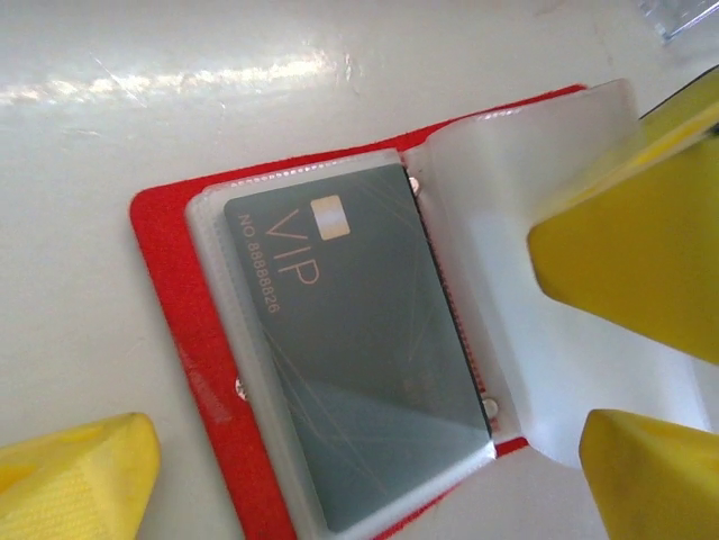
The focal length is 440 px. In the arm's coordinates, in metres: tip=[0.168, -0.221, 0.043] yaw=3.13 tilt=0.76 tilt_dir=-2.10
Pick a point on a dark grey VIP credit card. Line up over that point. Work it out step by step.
Dark grey VIP credit card: at (383, 398)
Spot straight below the gripper: (337, 423)
Offset right in the picture ≈ 0.012 m
Offset up in the picture ≈ 0.006 m
Picture right, in the arm's axes = (cos(yaw), sin(yaw)) = (cos(3.13), sin(3.13)) = (-1.000, 0.012)
Picture up, in the arm's axes = (-sin(yaw), cos(yaw)) = (-0.012, -1.000)
Move = offset right * picture right + offset up * picture up = 0.012 * (-1.000, 0.012) + 0.006 * (-0.012, -1.000) = (-0.012, -0.006) m
Goal = tip + move = (0.168, -0.221) + (-0.012, -0.006) = (0.156, -0.227) m
Length of the move = sqrt((-0.012)^2 + (-0.006)^2) = 0.013 m
Lined up before the move (within 0.02 m)? 0.013 < 0.02, so yes
